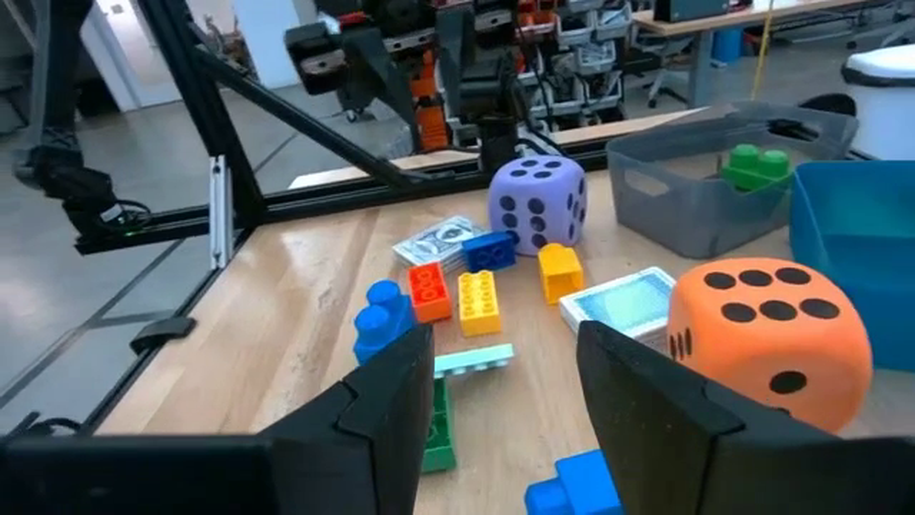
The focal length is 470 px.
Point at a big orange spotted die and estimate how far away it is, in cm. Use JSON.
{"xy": [767, 334], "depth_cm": 22.8}
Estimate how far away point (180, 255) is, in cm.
263.4
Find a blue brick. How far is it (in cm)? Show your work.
Position in the image: (488, 249)
Opposite edges: (465, 259), (513, 245)
Span in the image = √((513 − 465)² + (259 − 245)²) = 50 px
True span ≈ 5.0 cm
Distance = focal length × true span ÷ span in the image = 470 × 5.0 ÷ 50 = 47.0 cm
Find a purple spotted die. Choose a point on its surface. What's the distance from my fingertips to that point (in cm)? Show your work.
Where the fingertips would meet: at (505, 339), depth ≈ 10.9 cm
Purple spotted die: at (538, 195), depth ≈ 42.8 cm
Ahead = object depth − fingertip depth = 42.8 − 10.9 = 31.9 cm
Right of the fingertips ≈ 6.1 cm
Down from the fingertips ≈ -7.8 cm
Straight-line distance = √(ahead² + right² + down²) = √(31.9² + 6.1² + (-7.8)²) = 33.4 cm
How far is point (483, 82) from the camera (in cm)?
55.5
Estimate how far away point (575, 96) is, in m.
2.102
